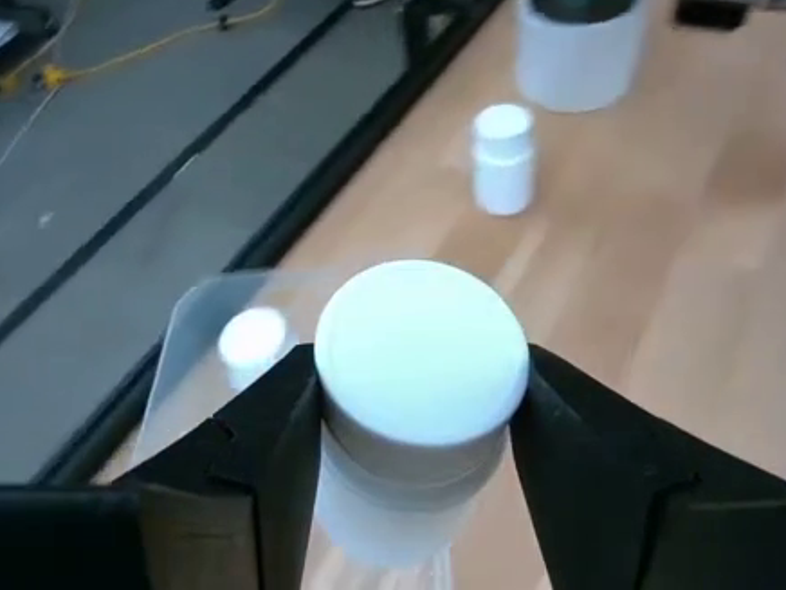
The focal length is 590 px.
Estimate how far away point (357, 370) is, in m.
0.091
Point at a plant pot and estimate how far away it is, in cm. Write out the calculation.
Position in the image: (577, 65)
Endpoints: (518, 42), (644, 42)
Apparent size = 644 - 518 = 126 px
Physical size ≈ 9.3 cm
Depth = focal length * physical size / apparent size = 590 * 9.3 / 126 = 43.5 cm
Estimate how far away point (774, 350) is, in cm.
31.2
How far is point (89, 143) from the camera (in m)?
2.048
